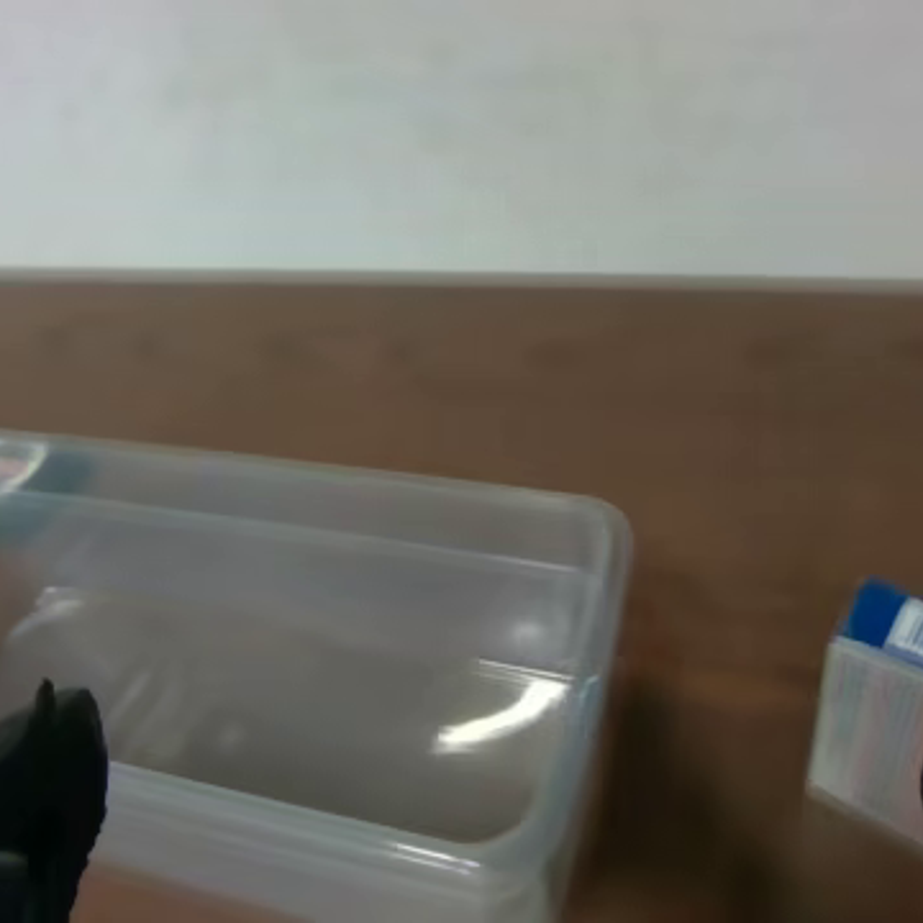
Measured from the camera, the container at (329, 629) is 37.4 centimeters away.
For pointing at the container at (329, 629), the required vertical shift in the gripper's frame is down.
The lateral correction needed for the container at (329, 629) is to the left.
